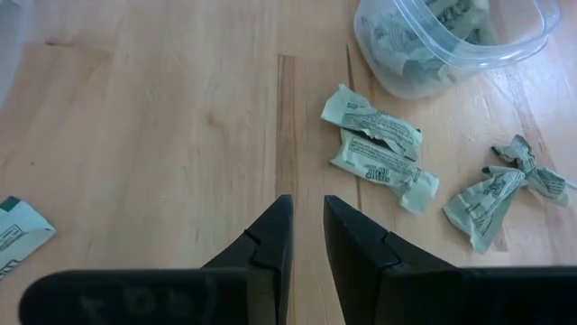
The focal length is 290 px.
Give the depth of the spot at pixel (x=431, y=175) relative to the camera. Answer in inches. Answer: 6.3 in
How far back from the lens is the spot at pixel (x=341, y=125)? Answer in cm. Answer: 15.6 cm
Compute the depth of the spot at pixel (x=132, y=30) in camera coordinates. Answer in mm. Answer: 160 mm
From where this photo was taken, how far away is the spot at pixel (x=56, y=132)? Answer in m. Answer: 0.136 m
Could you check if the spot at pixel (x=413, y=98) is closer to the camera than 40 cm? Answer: yes
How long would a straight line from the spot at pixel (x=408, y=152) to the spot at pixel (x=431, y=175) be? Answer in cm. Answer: 1.8 cm
